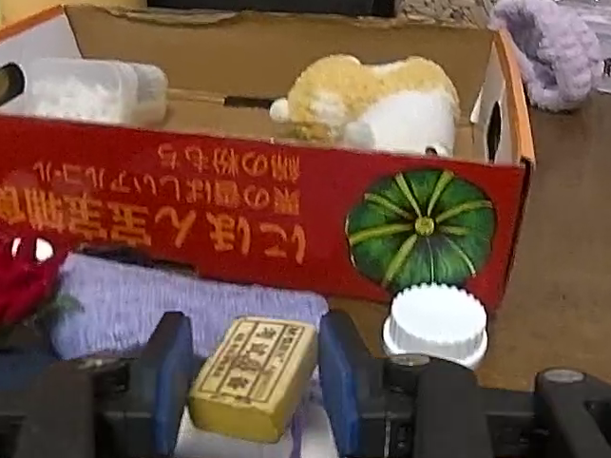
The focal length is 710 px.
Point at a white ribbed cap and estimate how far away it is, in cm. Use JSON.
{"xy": [433, 326], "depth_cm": 24.9}
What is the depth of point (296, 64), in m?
0.491
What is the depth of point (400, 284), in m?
0.281
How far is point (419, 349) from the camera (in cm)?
24.6
